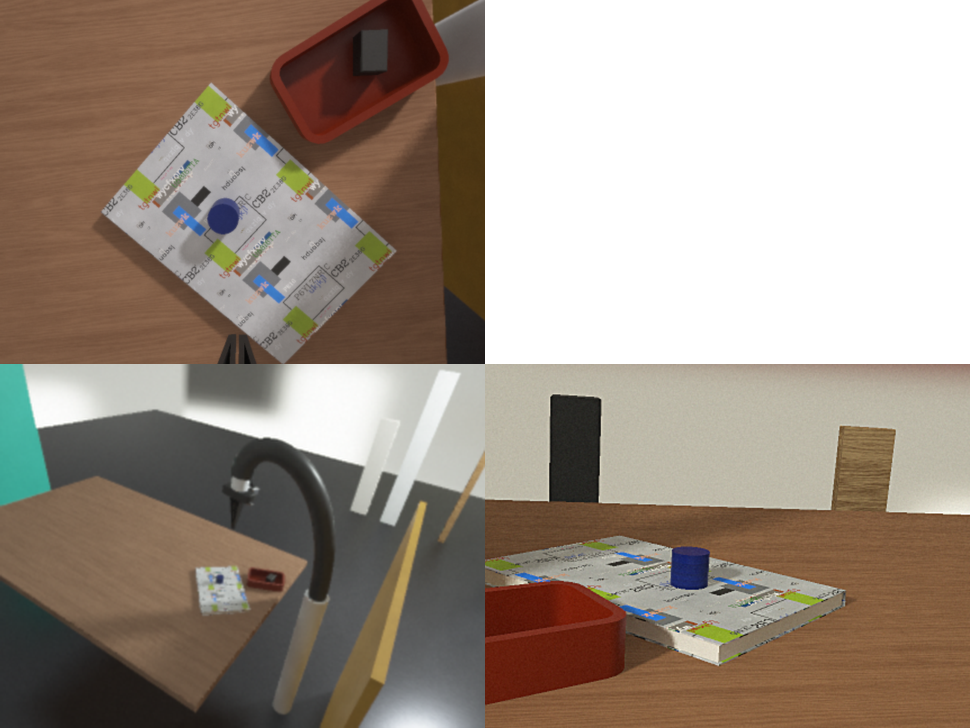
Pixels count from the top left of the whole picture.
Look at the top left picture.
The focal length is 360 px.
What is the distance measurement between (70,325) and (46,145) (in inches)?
7.60

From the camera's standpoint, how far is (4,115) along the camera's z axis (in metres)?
0.358

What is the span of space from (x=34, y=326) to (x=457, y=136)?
931 mm

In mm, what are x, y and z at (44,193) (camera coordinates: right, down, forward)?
(-201, 11, 370)

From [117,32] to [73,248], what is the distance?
222 mm

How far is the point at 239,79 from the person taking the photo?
34.5 cm

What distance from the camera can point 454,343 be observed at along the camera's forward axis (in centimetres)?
113.7

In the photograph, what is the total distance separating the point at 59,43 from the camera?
13.60 inches

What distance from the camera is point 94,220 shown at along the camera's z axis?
0.373m

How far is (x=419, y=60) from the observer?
1.095 feet

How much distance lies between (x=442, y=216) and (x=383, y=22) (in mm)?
829

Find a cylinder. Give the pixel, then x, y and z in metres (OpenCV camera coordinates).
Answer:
(224, 216), at (-0.017, 0.031, 0.327)

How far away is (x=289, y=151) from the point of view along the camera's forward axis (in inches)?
13.96

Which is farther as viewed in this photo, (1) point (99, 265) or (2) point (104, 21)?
(1) point (99, 265)

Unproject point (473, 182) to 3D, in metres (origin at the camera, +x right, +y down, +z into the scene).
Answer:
(0.539, 0.001, 0.827)

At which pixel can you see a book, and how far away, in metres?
(274, 239), 0.356 metres

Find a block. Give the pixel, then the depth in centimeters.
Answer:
(370, 53), 30.8 centimeters

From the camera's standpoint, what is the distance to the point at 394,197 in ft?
1.177

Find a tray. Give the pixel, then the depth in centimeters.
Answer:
(332, 66), 33.7 centimeters
